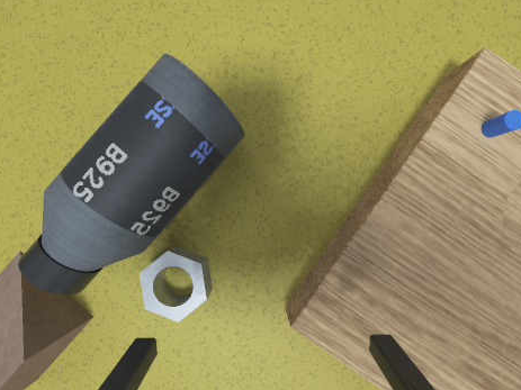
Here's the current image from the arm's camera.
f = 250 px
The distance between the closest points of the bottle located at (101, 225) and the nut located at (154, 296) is 0.3 inches.
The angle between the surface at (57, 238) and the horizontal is 29°.
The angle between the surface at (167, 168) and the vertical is 52°.
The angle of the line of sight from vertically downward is 4°.
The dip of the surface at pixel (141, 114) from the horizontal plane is 10°.
